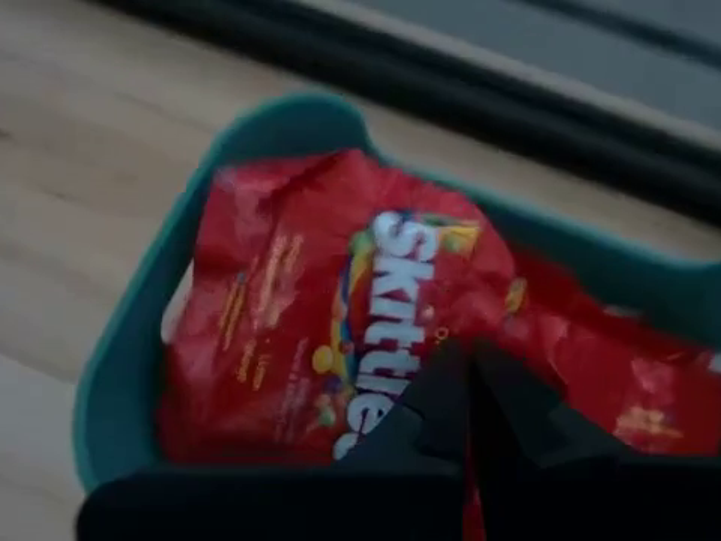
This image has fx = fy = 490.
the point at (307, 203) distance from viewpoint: 113mm
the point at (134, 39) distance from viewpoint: 203mm
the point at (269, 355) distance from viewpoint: 106mm
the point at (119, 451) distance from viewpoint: 101mm
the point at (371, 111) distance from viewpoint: 188mm
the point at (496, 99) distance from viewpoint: 172mm
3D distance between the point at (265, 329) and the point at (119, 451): 37mm
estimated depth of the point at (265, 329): 106mm
